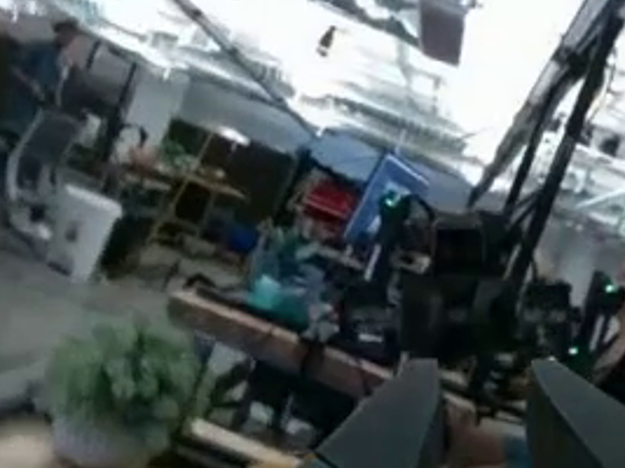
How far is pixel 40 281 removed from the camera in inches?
203.70

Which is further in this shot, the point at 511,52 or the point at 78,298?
the point at 78,298

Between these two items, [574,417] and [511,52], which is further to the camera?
[511,52]

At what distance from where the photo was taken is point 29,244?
5468mm

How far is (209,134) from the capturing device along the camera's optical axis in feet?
17.62

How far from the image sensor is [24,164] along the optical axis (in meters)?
5.49

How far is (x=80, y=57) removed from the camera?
548.5 cm

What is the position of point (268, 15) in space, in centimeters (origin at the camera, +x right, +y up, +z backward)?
(-28.0, 148.8, -532.9)

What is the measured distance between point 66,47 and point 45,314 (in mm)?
1945

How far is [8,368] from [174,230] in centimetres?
196.5

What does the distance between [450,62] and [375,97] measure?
0.56m

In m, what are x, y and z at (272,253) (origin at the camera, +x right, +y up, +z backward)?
(-0.110, -0.061, -2.316)

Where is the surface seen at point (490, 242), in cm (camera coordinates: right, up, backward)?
(15.4, -0.7, -63.9)

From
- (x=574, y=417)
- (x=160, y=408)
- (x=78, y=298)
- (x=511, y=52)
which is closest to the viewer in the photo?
(x=574, y=417)

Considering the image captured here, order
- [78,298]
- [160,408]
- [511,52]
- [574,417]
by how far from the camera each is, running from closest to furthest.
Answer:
[574,417]
[160,408]
[511,52]
[78,298]

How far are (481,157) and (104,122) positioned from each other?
259.0 cm

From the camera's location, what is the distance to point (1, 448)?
0.70 m

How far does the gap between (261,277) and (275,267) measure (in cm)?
5.7

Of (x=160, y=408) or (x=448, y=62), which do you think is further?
(x=448, y=62)

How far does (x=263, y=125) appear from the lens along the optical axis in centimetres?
535.1

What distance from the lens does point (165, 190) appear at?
17.685 feet

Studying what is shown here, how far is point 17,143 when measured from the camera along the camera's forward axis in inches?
216.53

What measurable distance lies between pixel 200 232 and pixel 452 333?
481.1 cm
